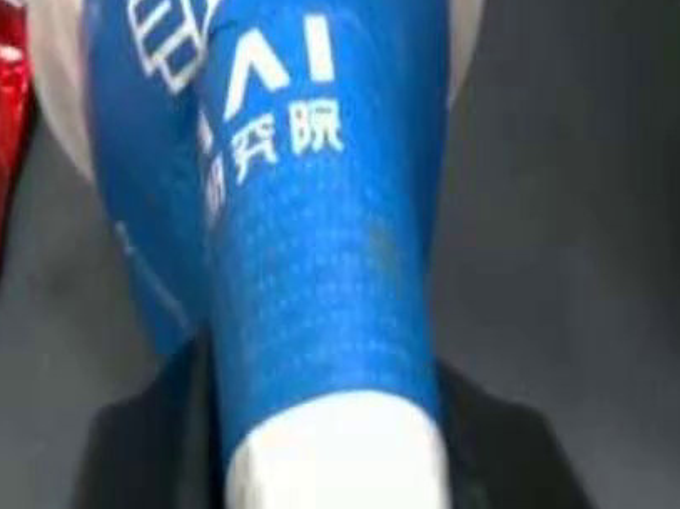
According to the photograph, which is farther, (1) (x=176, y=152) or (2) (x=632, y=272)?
(2) (x=632, y=272)

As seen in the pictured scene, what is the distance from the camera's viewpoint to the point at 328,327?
3.72 inches

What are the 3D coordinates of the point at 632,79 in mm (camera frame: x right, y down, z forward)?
(75, -33, 225)

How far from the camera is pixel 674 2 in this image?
24.7cm

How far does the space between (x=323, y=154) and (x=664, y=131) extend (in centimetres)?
13.4

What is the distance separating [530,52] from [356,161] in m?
0.15

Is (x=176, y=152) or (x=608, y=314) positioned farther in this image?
(x=608, y=314)

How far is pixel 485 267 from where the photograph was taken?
185mm

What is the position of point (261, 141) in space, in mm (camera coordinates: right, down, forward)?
(-10, -10, 103)

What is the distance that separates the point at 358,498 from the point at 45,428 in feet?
0.35

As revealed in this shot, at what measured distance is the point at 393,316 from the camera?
0.10 metres

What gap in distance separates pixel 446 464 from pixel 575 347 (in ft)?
0.26

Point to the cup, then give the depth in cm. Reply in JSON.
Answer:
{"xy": [286, 151], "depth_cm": 10.2}

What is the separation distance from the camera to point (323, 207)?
10.0 centimetres

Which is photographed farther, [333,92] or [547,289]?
[547,289]

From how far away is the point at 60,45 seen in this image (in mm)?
136

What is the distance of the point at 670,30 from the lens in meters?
0.24

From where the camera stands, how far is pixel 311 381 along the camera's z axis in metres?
0.09
